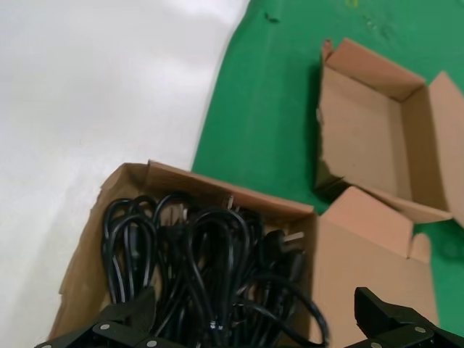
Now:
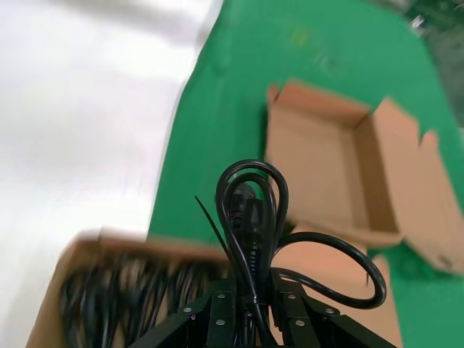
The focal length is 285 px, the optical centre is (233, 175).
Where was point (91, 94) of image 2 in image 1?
[137, 24]
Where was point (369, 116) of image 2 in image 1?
[424, 87]
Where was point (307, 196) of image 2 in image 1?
[352, 162]
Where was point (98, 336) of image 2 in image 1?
[139, 269]
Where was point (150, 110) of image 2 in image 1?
[197, 50]
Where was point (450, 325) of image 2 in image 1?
out of view
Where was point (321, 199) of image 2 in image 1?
[366, 167]
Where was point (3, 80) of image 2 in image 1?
out of view
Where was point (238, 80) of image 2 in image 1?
[288, 33]
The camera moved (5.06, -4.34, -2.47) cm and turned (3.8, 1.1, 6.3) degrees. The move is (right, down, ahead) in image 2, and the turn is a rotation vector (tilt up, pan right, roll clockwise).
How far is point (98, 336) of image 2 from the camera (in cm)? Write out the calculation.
Match in image 1: (139, 269)
Lens distortion: small
Without the rotation = (139, 269) rotated by (-3.8, -1.1, -6.3) degrees = (143, 302)
Disparity in x = 143 - 98 = 45 px
Pixels from centre = 143 - 233 = -90 px
Depth = (focal length * move right - pixels from centre * move ahead) / disparity = (285 * 5.06 - (-90) * (-2.47)) / 45 = (1442.1 - 222.3) / 45 = 1219.8 / 45 = 27.1 cm
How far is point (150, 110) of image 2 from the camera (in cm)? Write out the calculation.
Match in image 1: (197, 50)
Lens distortion: small
Without the rotation = (197, 50) rotated by (-3.8, -1.1, -6.3) degrees = (180, 76)
Disparity in y = 76 - 110 = -34 px
Pixels from centre = 76 - 175 = -99 px
Depth = (focal length * move down - pixels from centre * move ahead) / disparity = (285 * (-4.34) - (-99) * (-2.47)) / (-34) = (-1236.9 - 244.53) / (-34) = -1481.43 / (-34) = 43.6 cm
